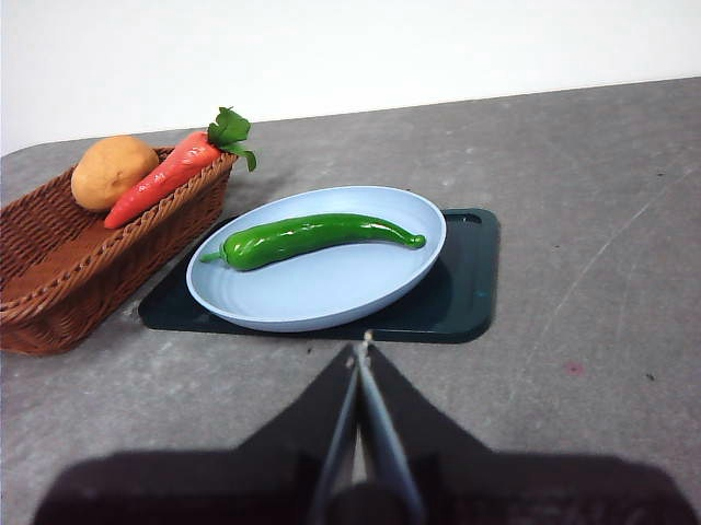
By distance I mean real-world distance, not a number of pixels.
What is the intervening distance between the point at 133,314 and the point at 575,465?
391 millimetres

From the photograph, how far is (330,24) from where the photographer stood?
0.68 m

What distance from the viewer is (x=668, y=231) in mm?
360

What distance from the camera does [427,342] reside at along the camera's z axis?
0.31 meters

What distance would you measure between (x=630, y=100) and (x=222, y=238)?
497 millimetres

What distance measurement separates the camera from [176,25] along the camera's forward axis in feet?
2.39

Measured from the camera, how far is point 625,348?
0.28 metres

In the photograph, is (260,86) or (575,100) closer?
(575,100)

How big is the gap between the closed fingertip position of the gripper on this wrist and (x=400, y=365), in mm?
178

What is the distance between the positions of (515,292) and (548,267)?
0.04m

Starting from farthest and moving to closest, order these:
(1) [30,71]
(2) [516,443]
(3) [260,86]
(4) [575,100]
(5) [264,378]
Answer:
(1) [30,71], (3) [260,86], (4) [575,100], (5) [264,378], (2) [516,443]

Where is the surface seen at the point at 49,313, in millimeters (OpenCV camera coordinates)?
(-202, 34, 323)

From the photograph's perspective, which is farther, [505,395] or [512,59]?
[512,59]

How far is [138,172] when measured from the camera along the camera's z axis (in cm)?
49.9

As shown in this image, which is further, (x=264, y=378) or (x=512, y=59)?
(x=512, y=59)

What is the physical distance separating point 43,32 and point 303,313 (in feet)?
2.44

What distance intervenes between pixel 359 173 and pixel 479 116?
7.74 inches

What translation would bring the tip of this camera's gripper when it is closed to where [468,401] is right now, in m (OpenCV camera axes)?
(0.057, 0.046, 0.142)

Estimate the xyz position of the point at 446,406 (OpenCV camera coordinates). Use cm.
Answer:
(4.7, 7.8, 26.6)

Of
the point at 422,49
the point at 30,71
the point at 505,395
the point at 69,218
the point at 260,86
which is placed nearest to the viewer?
the point at 505,395

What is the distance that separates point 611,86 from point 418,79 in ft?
0.82

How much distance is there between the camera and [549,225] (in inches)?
15.50

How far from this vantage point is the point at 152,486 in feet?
0.17

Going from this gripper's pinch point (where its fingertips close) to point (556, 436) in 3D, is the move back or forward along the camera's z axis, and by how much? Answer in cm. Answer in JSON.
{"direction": "forward", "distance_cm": 11.6}

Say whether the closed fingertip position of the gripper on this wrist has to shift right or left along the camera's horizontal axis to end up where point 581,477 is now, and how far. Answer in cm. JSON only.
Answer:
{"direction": "right", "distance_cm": 2.3}

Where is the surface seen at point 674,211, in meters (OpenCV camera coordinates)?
(0.240, -0.038, 0.378)

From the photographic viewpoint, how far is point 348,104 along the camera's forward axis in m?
0.74
